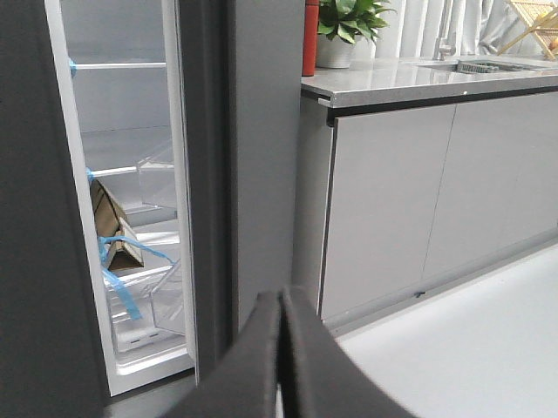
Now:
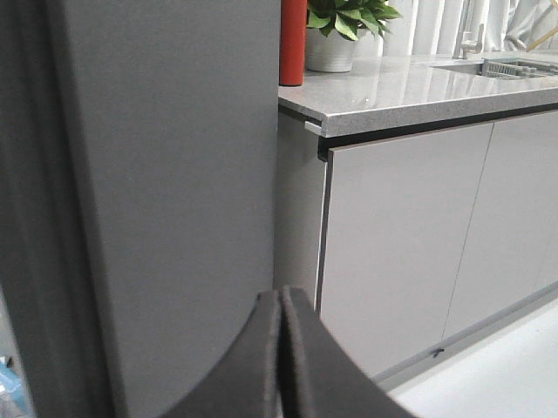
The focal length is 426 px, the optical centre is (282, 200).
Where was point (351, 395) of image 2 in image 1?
on the gripper
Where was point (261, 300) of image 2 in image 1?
on the gripper
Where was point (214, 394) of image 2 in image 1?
on the gripper
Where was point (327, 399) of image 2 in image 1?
on the gripper
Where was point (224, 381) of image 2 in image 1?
on the gripper
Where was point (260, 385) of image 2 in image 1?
on the gripper
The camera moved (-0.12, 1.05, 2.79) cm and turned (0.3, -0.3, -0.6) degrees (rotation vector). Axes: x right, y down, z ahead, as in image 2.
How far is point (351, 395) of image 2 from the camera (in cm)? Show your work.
Same point in image 1: it moves with the camera, so can't triangulate
Depth by eye ~ 6.8 cm
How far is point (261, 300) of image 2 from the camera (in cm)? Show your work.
Same point in image 1: it moves with the camera, so can't triangulate
Depth by eye ~ 10.4 cm
